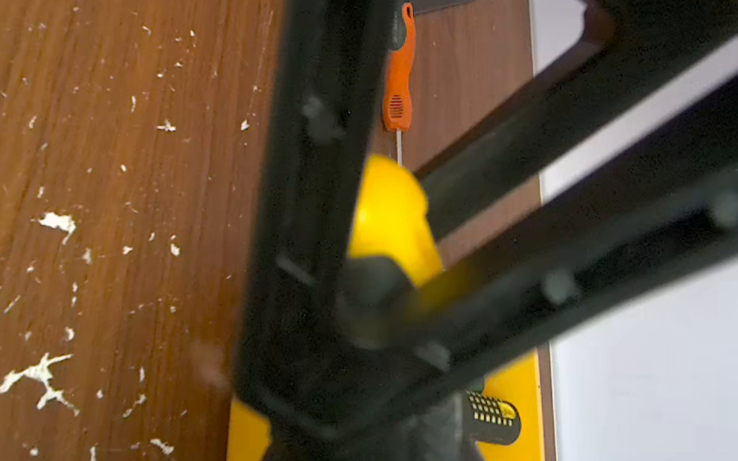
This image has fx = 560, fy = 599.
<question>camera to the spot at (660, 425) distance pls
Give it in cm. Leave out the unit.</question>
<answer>57.2</answer>
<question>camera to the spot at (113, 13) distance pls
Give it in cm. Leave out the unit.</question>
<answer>27.9</answer>
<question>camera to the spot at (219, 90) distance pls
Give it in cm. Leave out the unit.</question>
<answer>32.9</answer>
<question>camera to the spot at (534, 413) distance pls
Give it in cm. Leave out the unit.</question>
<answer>42.3</answer>
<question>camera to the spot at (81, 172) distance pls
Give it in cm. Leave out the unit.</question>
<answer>25.7</answer>
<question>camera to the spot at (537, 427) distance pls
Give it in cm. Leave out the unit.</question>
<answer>42.1</answer>
